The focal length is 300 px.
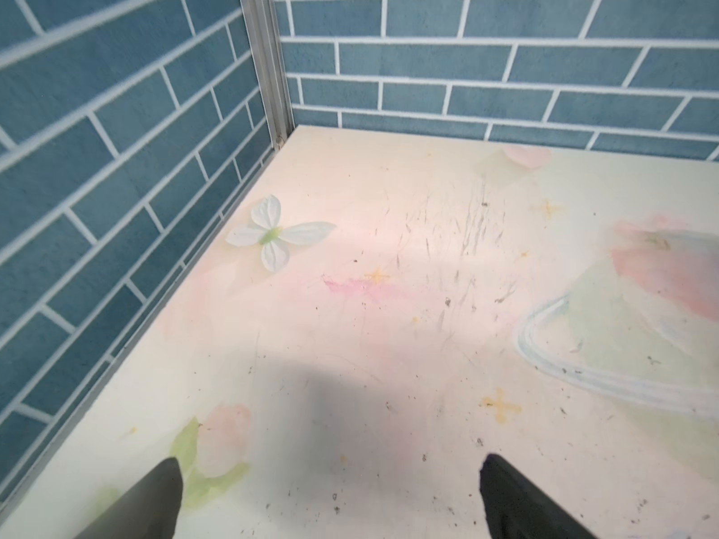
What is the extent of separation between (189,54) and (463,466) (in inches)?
17.68

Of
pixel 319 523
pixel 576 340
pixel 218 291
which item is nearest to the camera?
pixel 319 523

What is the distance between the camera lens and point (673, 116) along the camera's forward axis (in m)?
0.380

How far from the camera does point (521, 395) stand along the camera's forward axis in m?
0.221

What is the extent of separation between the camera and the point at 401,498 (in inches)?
7.02

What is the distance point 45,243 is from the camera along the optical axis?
8.60 inches

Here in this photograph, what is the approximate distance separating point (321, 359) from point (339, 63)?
37.7 centimetres

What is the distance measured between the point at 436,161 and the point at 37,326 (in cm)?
43.0

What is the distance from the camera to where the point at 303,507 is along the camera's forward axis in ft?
0.565

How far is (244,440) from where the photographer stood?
194mm

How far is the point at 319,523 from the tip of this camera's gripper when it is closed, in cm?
11.4

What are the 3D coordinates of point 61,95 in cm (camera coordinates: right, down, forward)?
(-22.9, -12.5, 21.9)

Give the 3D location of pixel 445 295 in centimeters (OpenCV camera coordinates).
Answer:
(7.3, 2.3, 27.3)

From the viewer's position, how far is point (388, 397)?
0.707 ft

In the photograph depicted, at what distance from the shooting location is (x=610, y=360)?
23.9 cm

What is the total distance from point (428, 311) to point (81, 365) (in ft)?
1.056

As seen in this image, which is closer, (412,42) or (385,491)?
(385,491)

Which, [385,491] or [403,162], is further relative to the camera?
[403,162]

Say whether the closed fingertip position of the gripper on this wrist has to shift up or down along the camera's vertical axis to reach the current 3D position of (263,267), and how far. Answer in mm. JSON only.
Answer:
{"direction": "up", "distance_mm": 57}

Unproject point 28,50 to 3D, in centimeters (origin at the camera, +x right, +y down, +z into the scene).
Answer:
(-22.8, -14.2, 19.6)

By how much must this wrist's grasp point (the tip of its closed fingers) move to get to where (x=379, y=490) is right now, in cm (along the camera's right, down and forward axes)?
(2.1, 7.1, 8.8)

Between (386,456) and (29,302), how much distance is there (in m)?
0.291

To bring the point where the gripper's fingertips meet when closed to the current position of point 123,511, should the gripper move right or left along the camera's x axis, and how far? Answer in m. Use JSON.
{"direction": "left", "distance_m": 0.046}

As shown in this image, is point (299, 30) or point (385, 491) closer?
point (385, 491)

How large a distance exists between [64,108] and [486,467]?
0.344 m

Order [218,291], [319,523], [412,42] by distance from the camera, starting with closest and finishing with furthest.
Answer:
[319,523] → [218,291] → [412,42]

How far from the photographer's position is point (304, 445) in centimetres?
19.4
